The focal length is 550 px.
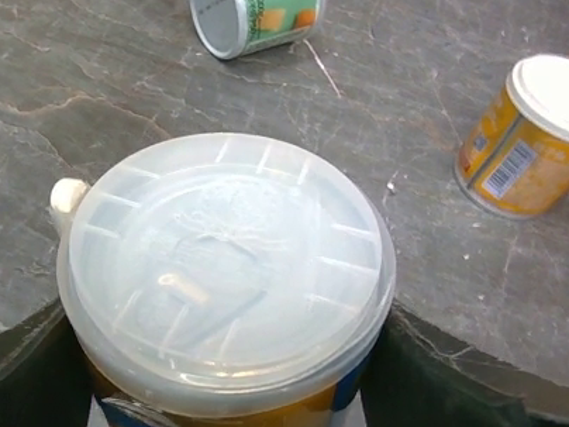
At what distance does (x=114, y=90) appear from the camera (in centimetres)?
33.9

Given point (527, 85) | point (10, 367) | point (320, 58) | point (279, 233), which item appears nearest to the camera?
point (10, 367)

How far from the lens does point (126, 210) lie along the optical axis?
11.0 centimetres

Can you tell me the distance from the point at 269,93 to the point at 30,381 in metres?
0.30

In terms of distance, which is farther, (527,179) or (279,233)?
(527,179)

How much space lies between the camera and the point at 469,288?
1.001 feet

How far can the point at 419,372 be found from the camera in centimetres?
10.0

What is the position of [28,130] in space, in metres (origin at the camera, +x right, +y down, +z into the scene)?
(-0.145, -0.047, 0.302)

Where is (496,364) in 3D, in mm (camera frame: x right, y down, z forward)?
(35, 25, 94)

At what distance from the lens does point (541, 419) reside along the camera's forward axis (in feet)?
0.21

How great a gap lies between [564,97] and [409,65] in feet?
0.47

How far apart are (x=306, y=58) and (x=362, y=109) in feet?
0.20

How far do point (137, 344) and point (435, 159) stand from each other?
0.30 m

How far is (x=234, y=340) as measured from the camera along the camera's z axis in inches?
3.73

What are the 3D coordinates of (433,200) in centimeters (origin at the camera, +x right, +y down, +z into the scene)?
(8.9, -0.7, 34.2)

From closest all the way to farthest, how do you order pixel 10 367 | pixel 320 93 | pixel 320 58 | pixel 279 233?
pixel 10 367 → pixel 279 233 → pixel 320 93 → pixel 320 58

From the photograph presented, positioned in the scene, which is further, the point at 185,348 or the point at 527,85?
the point at 527,85

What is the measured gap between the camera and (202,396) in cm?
9.0

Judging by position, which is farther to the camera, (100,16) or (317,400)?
(100,16)

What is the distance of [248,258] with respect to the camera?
10.6 centimetres

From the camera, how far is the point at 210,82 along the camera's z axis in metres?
0.36

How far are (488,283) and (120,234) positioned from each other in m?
0.25

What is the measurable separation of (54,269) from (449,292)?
0.667 ft
